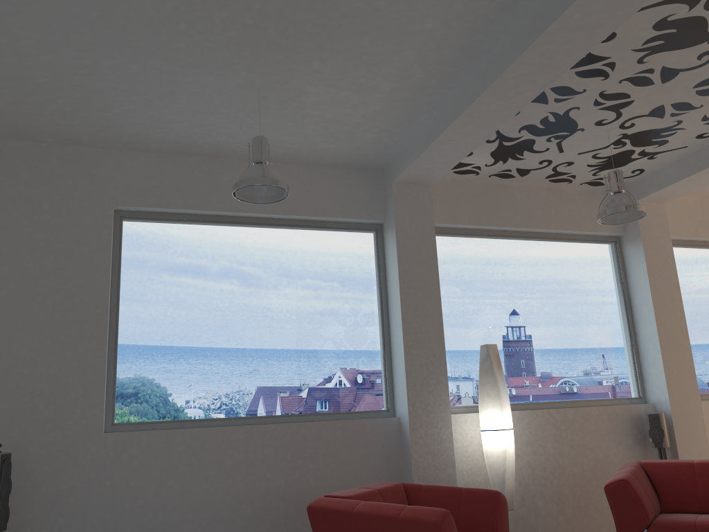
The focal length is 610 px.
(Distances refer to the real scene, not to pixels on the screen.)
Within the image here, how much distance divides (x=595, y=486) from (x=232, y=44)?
5.01m

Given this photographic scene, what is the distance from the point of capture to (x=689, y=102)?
4870 mm

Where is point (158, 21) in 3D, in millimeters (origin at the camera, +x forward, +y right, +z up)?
(3561, -1139, 1416)

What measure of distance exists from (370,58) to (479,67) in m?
0.77

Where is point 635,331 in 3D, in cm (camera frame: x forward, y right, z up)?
(652, 298, -69)

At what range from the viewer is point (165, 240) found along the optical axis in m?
5.23

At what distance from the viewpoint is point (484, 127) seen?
183 inches

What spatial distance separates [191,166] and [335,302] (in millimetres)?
1738

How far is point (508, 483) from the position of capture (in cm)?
507

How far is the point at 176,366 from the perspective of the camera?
501 cm

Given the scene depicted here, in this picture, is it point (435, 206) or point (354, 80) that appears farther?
point (435, 206)

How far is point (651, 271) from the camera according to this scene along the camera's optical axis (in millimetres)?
6397

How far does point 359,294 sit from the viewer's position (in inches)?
223

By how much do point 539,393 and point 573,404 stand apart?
14.8 inches

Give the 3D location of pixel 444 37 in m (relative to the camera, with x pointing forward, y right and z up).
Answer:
(3.86, 0.56, 1.43)

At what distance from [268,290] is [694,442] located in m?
4.42

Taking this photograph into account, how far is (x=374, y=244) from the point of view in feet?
19.2

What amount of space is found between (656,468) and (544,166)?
2.87 meters

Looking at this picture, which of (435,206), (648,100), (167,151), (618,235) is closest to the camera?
(648,100)

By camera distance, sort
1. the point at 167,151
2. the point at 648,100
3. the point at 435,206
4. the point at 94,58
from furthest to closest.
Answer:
the point at 435,206 → the point at 167,151 → the point at 648,100 → the point at 94,58

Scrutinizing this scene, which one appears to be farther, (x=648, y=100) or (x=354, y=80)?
(x=648, y=100)

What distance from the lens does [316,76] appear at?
166 inches
